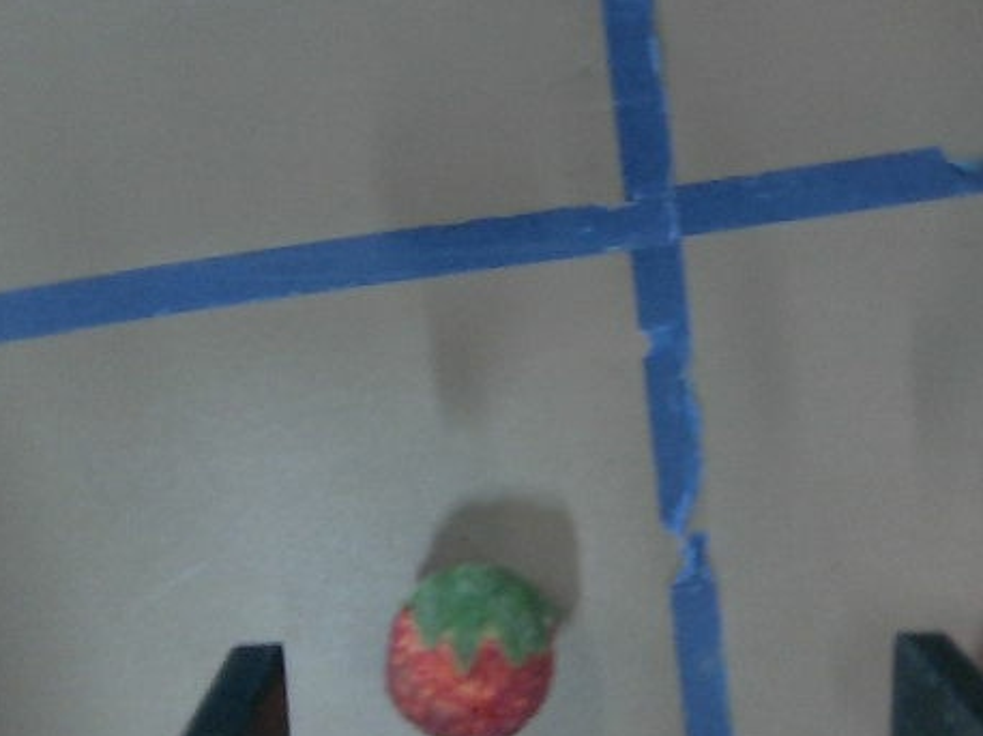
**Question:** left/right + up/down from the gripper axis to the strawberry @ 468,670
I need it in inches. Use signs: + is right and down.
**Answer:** -0.7, 0.3

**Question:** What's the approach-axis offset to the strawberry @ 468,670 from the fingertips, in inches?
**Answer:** 0.5

